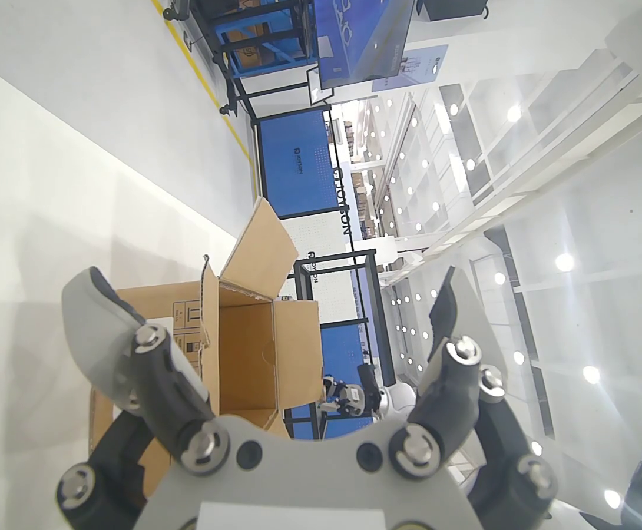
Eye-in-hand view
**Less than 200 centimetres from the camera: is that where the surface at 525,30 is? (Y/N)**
N

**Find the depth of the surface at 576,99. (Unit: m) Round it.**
approx. 3.70 metres

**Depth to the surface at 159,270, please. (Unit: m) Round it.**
approx. 0.48 metres

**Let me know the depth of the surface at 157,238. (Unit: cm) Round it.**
approx. 48 centimetres

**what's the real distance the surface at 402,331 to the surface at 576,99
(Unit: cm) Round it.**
approx. 506 centimetres

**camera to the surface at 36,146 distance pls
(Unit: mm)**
approx. 275 millimetres

